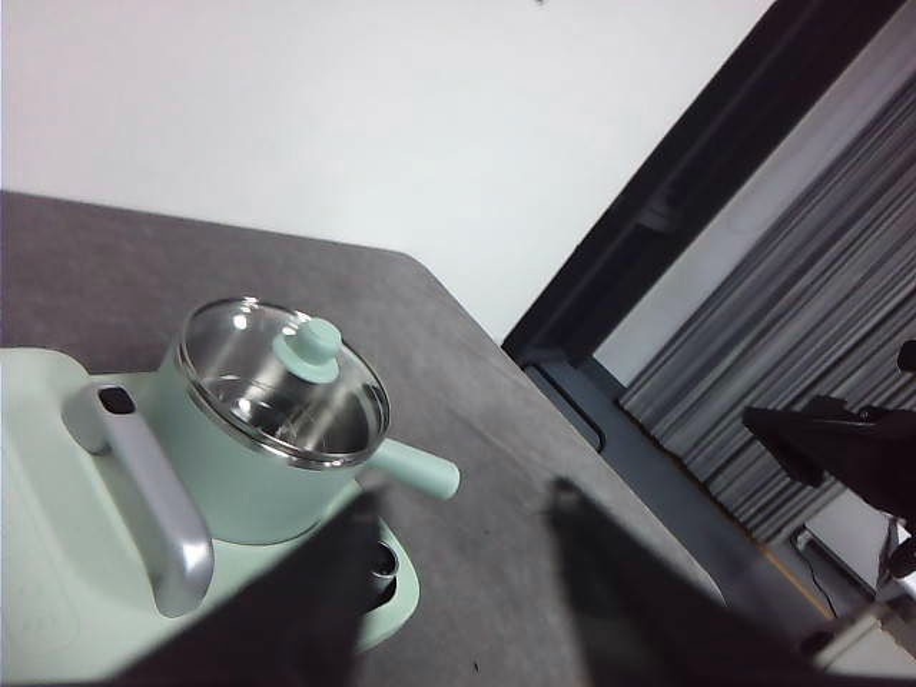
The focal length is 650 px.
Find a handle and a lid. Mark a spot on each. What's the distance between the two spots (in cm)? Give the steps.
Handle: at (103, 421), depth ~ 36.0 cm
Lid: at (272, 371), depth ~ 43.7 cm
Offset across the image ~ 7.3 cm
Depth offset = 43.7 - 36.0 = 7.7 cm
Total distance = sqrt(offset across the image**2 + depth offset**2) = sqrt(7.3**2 + 7.7**2) = 10.6 cm
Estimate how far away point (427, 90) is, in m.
0.94
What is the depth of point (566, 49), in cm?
108.4
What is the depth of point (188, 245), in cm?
77.9
